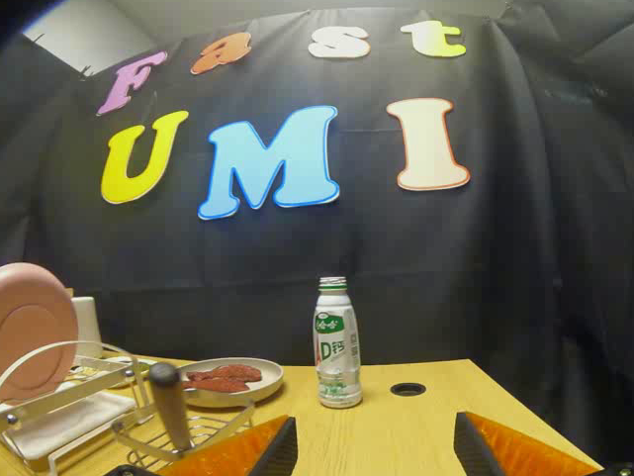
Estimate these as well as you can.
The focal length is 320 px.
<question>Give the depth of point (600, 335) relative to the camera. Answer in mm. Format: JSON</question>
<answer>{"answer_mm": 412}</answer>
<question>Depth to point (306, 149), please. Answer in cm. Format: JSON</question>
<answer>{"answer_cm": 73.6}</answer>
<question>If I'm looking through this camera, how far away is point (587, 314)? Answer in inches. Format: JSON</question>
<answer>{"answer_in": 18.3}</answer>
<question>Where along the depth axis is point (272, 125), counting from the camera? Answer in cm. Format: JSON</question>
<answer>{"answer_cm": 78.1}</answer>
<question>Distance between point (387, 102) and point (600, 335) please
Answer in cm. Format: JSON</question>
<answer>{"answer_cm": 77.9}</answer>
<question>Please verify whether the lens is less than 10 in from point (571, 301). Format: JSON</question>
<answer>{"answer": false}</answer>
